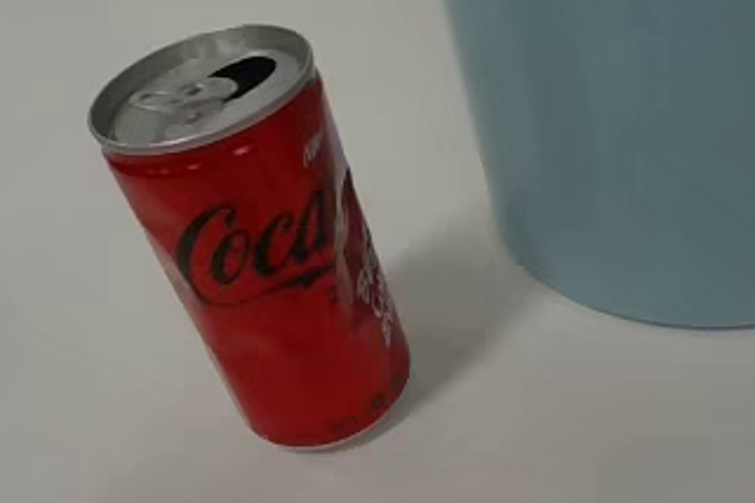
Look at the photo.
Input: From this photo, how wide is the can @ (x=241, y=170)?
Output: roughly 4.8 centimeters
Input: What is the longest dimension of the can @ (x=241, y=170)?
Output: roughly 11.0 centimeters
